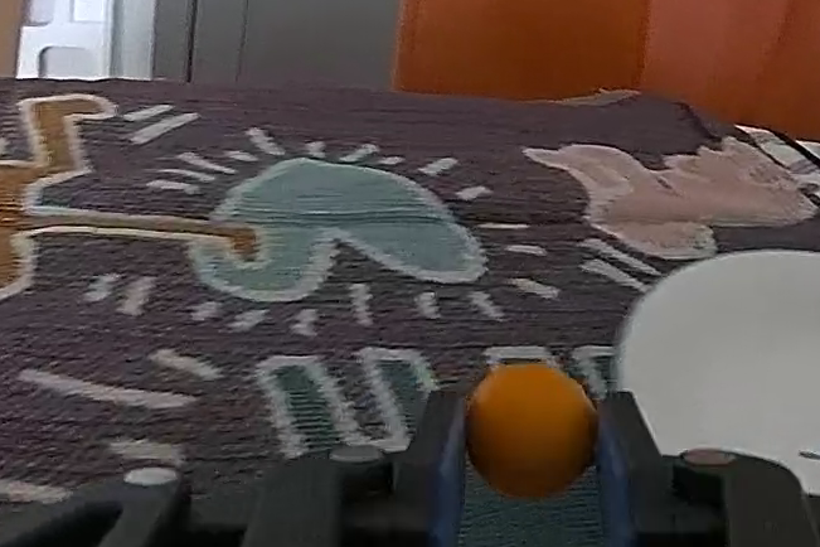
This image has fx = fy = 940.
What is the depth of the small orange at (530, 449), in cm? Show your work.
Actual size: about 2.0 cm
Edges: (530, 363), (530, 498)
Size in pixels = 498 - 363 = 135 px
Distance from the camera = focal length * actual size / size in pixels = 940 * 2.0 / 135 = 13.9 cm
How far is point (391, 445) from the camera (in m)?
0.260
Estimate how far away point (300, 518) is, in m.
0.086
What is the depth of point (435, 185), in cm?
39.6
